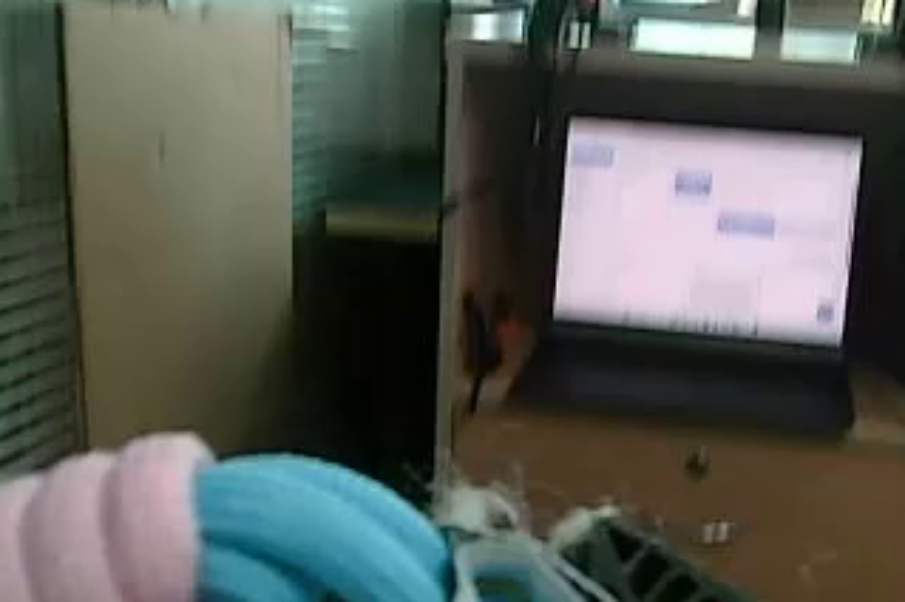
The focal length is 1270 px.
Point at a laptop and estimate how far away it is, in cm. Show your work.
Location: (704, 239)
Opposite edges: (558, 264), (849, 286)
Size in the image = sqrt((849 - 558)^2 + (286 - 264)^2) = 292 px
Actual size: about 32.8 cm
Depth = focal length * actual size / size in the image = 1270 * 32.8 / 292 = 142.7 cm
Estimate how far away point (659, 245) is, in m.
1.433
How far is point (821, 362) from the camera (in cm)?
143.3
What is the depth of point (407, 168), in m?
1.963
